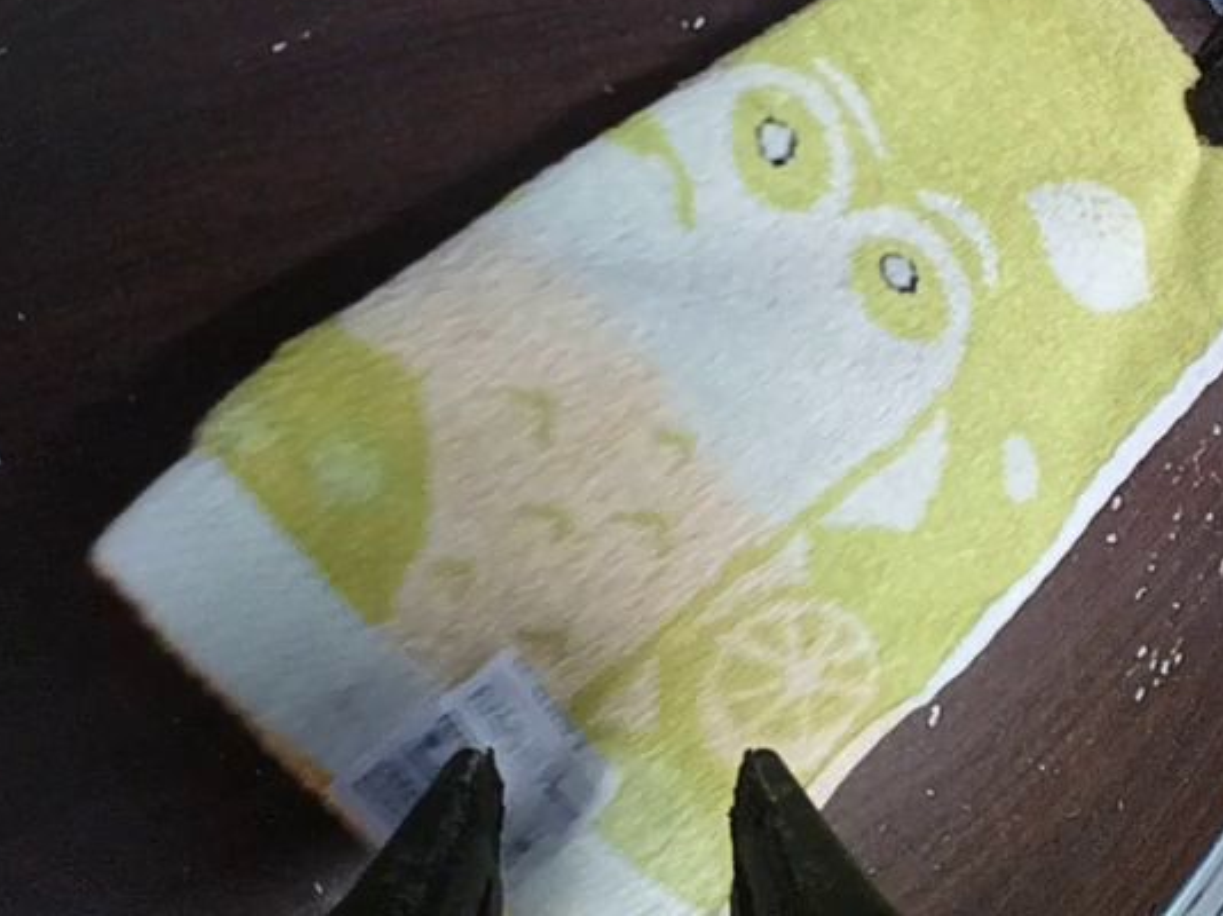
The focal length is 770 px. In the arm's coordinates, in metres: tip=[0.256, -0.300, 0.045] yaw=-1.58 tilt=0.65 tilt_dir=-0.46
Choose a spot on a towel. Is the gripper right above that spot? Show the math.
Towel: at (736, 424)
Going straight down, the gripper lands at: (575, 748)
Gap right in the picture ≈ 0.026 m
Gap up in the picture ≈ 0.051 m
Picture right, in the arm's axes = (cos(yaw), sin(yaw)) = (cos(-1.58), sin(-1.58)) = (-0.009, -1.000)
Picture up, in the arm's axes = (-sin(yaw), cos(yaw)) = (1.000, -0.009)
Move = gap right × picture right + gap up × picture up = 0.026 × (-0.009, -1.000) + 0.051 × (1.000, -0.009) = (0.051, -0.026) m
Target = tip + move = (0.256, -0.300) + (0.051, -0.026) = (0.307, -0.326) m
Length of the move = √(0.051² + (-0.026)²) = 0.057 m
Lined up (within 0.02 m)? 0.057 ≥ 0.02, so no
